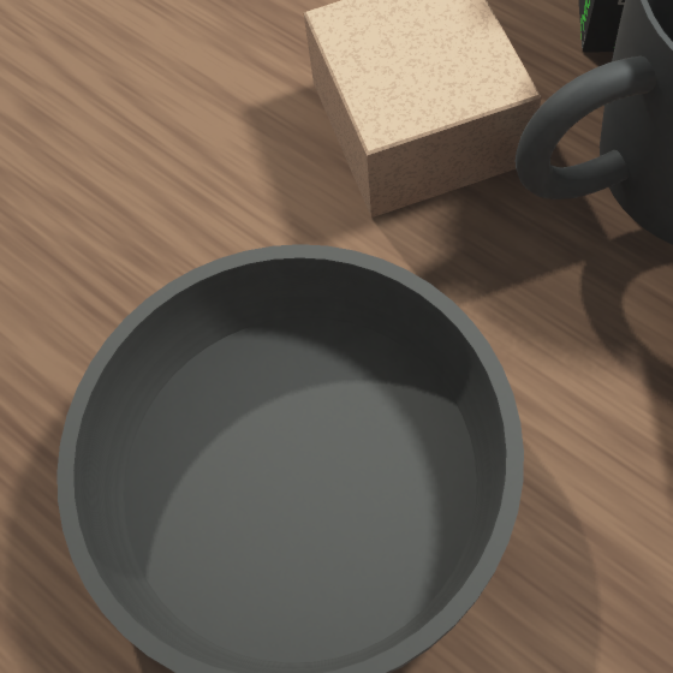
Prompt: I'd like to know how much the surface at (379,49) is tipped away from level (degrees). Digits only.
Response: 0

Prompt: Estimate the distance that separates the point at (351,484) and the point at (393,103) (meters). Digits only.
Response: 0.12

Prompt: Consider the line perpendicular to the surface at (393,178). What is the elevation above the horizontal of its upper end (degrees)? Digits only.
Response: 0

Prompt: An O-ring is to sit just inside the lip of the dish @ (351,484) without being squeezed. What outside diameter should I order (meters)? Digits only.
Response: 0.12

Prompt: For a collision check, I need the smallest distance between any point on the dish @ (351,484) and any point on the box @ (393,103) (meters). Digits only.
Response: 0.03

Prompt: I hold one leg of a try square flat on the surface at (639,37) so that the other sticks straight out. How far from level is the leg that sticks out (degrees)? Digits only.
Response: 1

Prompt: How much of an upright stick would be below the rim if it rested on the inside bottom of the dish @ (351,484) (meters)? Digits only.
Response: 0.03

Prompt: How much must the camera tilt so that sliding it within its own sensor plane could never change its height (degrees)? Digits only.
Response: 25

